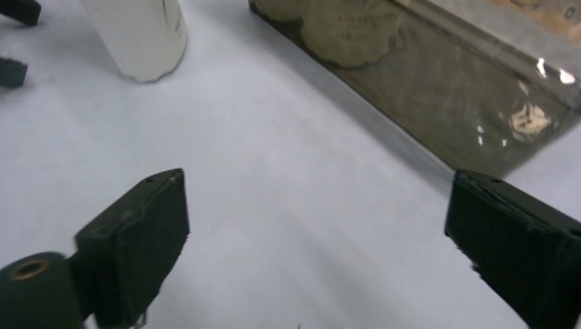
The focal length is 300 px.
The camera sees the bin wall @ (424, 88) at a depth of 6.8 in.
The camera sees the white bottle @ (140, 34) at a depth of 8.0 in.
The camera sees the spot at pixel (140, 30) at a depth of 7.9 in.
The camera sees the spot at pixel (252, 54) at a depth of 9.9 in.
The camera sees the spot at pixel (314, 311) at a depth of 5.9 in.
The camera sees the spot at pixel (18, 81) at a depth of 8.8 in.
